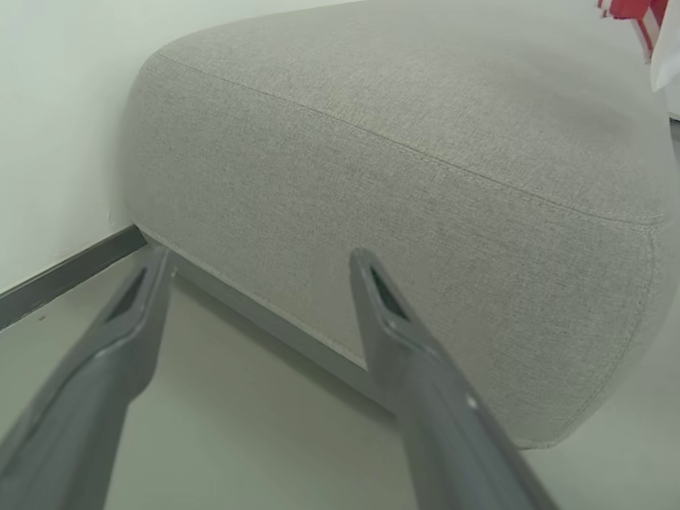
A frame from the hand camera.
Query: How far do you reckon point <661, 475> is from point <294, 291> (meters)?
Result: ~0.515 m
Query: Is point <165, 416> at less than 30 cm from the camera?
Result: no
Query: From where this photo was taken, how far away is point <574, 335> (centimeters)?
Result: ~35.4 cm
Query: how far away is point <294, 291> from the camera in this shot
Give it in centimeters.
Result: ~45.0 cm
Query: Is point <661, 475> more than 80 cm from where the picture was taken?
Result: no
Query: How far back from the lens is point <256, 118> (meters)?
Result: ~0.402 m
